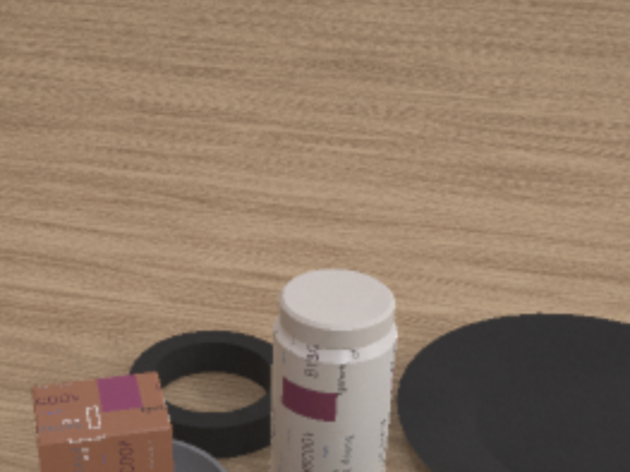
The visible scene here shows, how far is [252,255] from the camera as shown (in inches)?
34.41

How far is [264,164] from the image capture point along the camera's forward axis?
40.38 inches

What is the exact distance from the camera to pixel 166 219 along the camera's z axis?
0.923 metres

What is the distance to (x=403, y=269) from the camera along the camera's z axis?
863 mm

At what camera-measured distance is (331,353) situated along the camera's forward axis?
55.1 centimetres

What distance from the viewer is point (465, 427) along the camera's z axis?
2.232 ft

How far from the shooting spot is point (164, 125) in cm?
109.9

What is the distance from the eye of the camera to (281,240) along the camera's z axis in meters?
0.897

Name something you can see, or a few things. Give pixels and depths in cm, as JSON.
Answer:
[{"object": "plate", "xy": [552, 413], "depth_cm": 70.2}]
